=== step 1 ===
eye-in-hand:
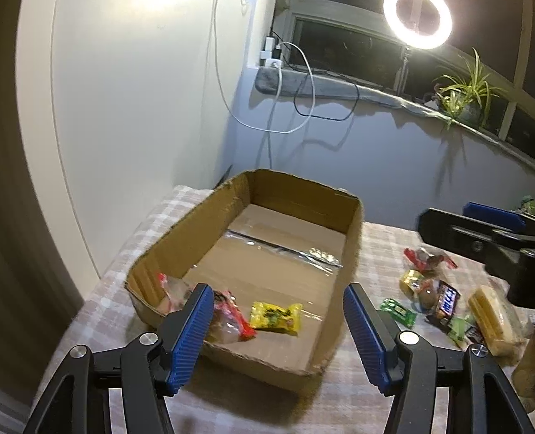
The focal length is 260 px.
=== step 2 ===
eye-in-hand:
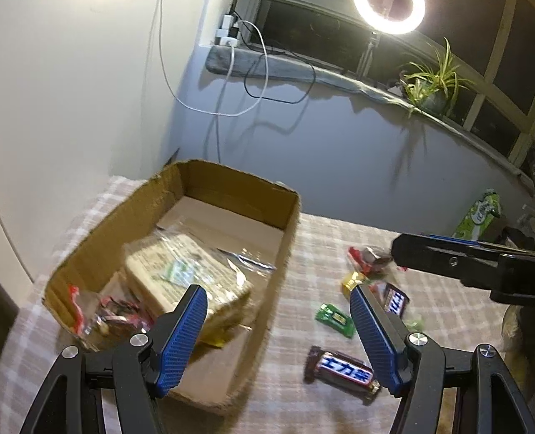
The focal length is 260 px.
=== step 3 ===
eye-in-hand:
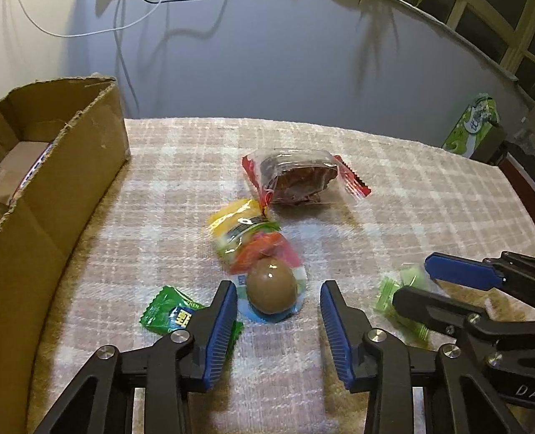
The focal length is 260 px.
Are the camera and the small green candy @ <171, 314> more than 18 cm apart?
no
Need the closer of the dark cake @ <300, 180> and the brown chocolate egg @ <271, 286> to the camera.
brown chocolate egg
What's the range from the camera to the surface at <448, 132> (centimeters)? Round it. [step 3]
71
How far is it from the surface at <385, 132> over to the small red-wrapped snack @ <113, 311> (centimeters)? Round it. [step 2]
80
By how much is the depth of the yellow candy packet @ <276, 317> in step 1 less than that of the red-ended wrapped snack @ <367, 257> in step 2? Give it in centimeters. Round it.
8
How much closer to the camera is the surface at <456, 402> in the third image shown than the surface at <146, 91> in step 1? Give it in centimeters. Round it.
23
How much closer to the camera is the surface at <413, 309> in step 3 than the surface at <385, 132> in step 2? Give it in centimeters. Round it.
59
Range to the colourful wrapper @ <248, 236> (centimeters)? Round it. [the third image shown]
13
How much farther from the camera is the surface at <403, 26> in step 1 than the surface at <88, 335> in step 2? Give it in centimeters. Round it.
48
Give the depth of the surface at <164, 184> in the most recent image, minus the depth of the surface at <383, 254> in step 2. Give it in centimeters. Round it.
-14
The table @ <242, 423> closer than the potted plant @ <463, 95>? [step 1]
yes
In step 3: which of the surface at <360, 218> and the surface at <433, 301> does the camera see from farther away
surface at <360, 218>
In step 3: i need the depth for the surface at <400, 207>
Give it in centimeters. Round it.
19
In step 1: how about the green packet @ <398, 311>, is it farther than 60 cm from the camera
no
